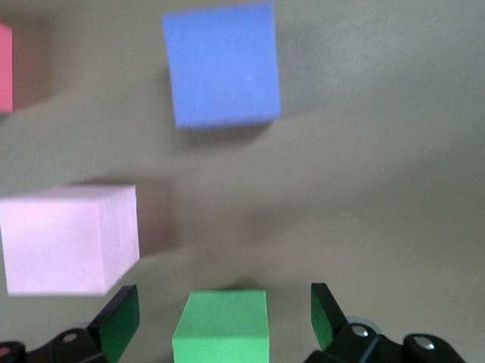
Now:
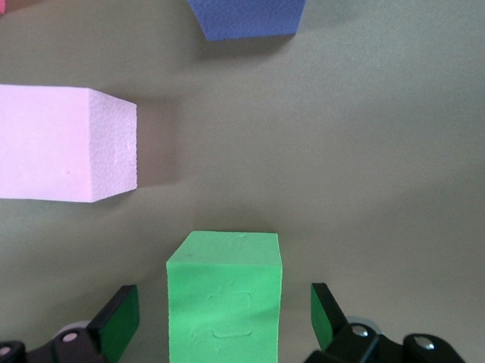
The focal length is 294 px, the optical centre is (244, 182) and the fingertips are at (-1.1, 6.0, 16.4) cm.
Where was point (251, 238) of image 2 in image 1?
[242, 299]
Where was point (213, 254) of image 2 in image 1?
[210, 325]
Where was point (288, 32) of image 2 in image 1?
[266, 122]
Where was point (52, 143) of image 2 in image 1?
[68, 247]
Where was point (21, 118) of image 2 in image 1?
[40, 228]
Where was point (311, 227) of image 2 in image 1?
[295, 283]
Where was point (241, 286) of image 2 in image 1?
[235, 355]
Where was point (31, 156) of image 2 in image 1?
[50, 259]
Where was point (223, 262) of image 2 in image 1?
[219, 335]
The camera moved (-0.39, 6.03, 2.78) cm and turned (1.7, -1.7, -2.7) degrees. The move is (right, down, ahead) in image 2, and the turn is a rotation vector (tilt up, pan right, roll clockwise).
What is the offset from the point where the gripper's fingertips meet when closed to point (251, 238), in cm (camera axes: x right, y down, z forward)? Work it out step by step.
Match in image 1: (242, 299)
Lens distortion: small
With the camera's turn undone = (242, 299) rotated by (-1.7, 1.7, 2.7) degrees = (245, 309)
Shift in y = 309 - 238 = 71 px
Pixels from centre = 309 - 182 = 127 px
Depth = (focal length * move down - pixels from centre * move ahead) / shift = (294 * 6.03 - 127 * 2.78) / 71 = (1772.82 - 353.06) / 71 = 1419.76 / 71 = 20.0 cm
Right of the camera = (x - centre x) * depth / focal length = (251 - 244) * 20.0 / 294 = 0.5 cm
Down from the camera = (y - centre y) * depth / focal length = (238 - 182) * 20.0 / 294 = 3.8 cm
From the fingertips = (right, down, depth) - fingertips = (0.5, 3.8, 20.0) - (-1.1, 6.0, 16.4) = (1.6, -2.2, 3.6) cm
Between the fingers? no
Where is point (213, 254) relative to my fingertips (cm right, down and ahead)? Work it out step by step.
Match in image 1: (210, 325)
Lens distortion: small
With the camera's turn undone = (210, 325) rotated by (-1.7, 1.7, 2.7) degrees = (211, 334)
Shift in y = 334 - 254 = 80 px
Pixels from centre = 334 - 182 = 152 px
Depth = (focal length * move down - pixels from centre * move ahead) / shift = (294 * 6.03 - 152 * 2.78) / 80 = (1772.82 - 422.56) / 80 = 1350.26 / 80 = 16.9 cm
Right of the camera = (x - centre x) * depth / focal length = (213 - 244) * 16.9 / 294 = -1.8 cm
Down from the camera = (y - centre y) * depth / focal length = (254 - 182) * 16.9 / 294 = 4.1 cm
From the fingertips = (right, down, depth) - fingertips = (-1.8, 4.1, 16.9) - (-1.1, 6.0, 16.4) = (-0.7, -1.9, 0.5) cm
Between the fingers? maybe
